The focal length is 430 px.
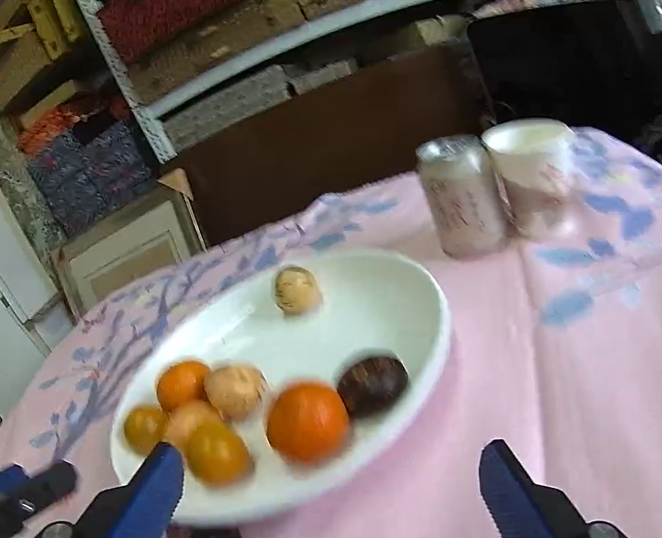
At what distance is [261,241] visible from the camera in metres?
0.558

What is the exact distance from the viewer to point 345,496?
7.87 inches

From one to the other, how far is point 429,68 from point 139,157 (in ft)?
3.058

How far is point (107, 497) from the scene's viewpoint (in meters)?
0.078

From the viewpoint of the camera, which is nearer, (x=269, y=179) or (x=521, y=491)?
(x=521, y=491)

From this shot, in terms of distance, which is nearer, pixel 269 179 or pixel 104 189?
pixel 269 179

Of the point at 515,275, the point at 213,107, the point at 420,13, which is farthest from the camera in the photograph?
the point at 213,107

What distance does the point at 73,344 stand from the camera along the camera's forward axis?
591 mm

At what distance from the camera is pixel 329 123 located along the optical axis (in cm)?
108.3

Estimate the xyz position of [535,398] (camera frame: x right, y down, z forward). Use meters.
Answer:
(0.109, 0.066, 0.201)

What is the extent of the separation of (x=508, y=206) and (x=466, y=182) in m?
0.053

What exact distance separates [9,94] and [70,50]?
313 mm

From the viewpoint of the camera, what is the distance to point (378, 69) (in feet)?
3.298

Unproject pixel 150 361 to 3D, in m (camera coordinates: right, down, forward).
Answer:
(-0.158, 0.077, 0.345)

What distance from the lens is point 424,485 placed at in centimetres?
18.7

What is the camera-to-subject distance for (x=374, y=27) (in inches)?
43.15

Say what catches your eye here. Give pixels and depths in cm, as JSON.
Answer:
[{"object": "white plate", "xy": [400, 288], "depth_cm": 30.9}, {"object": "paper cup", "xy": [529, 173], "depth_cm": 29.5}, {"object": "pink drink can", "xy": [463, 198], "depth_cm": 32.4}, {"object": "speckled tan fruit", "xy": [298, 289], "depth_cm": 35.4}]

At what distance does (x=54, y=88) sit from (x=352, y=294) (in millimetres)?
1642
